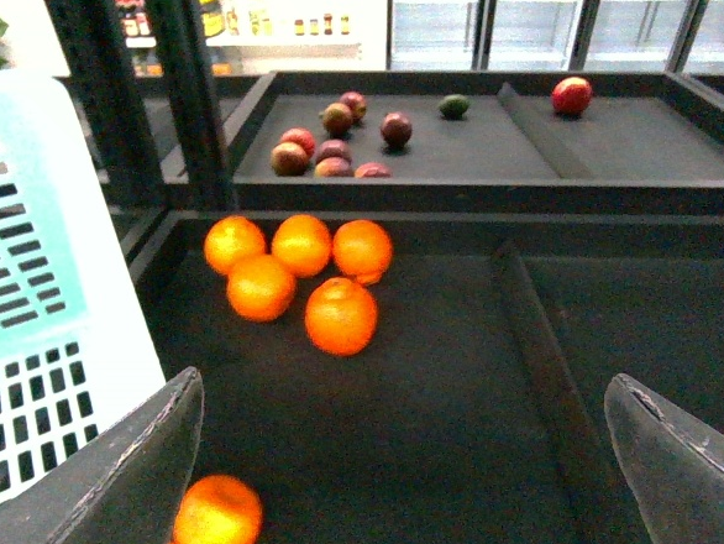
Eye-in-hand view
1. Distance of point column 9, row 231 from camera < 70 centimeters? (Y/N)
Y
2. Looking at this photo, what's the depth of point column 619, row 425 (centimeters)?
Depth: 9.5 centimeters.
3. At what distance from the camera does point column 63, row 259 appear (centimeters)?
Its depth is about 36.9 centimeters.
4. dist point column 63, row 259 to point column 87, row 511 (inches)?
The distance is about 14.2 inches.
